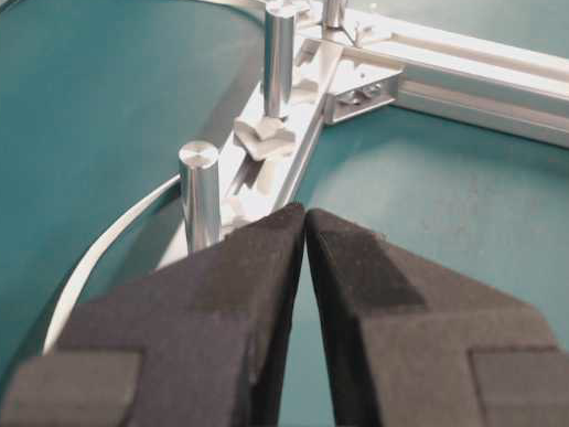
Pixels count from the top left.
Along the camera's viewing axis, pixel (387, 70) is 32.7 centimeters out.
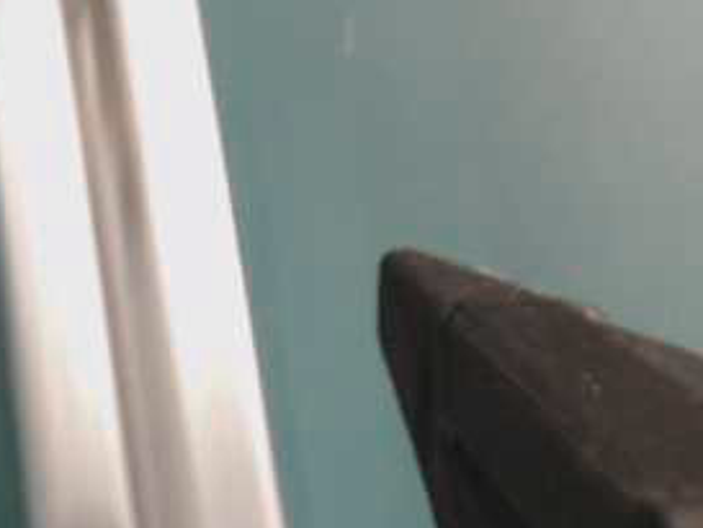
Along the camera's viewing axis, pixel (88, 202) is 20.1 centimeters out.
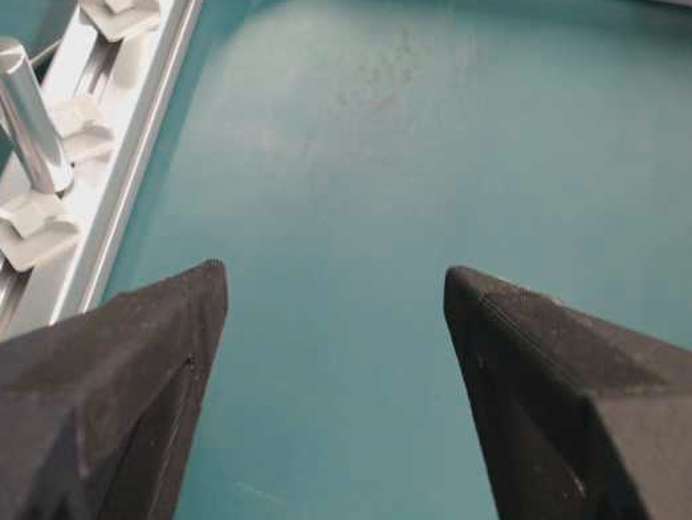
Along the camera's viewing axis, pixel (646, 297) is 26.0 centimeters out.
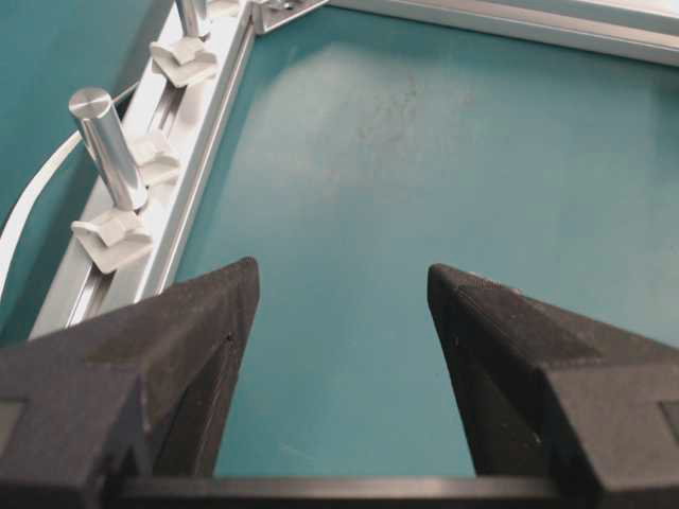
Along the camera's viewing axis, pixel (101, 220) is 22.3 centimeters out.
